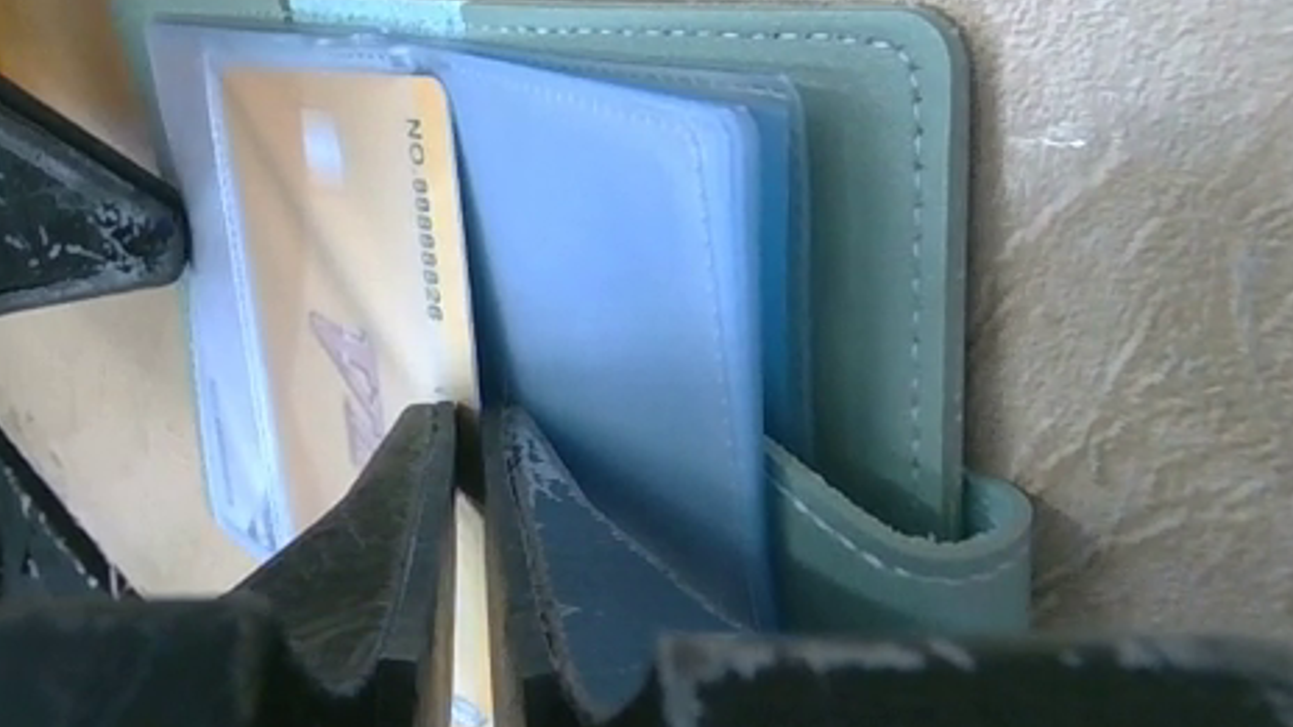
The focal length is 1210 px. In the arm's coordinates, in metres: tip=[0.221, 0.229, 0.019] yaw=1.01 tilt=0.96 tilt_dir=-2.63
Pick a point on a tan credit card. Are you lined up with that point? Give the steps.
Tan credit card: at (341, 135)
Going straight down, the gripper lands at: (545, 411)
Error right in the image ~ -0.031 m
Error up in the image ~ 0.031 m
Image right, in the arm's axes = (cos(yaw), sin(yaw)) = (cos(1.01), sin(1.01)) = (0.532, 0.847)
Image up, in the arm's axes = (-sin(yaw), cos(yaw)) = (-0.847, 0.532)
Move = error right * image right + error up * image up = -0.031 * (0.532, 0.847) + 0.031 * (-0.847, 0.532) = (-0.043, -0.010) m
Goal = tip + move = (0.221, 0.229) + (-0.043, -0.010) = (0.178, 0.219) m
Distance to move = sqrt((-0.043)**2 + (-0.010)**2) = 0.044 m
Lined up (within 0.02 m)? 0.044 >= 0.02, so no
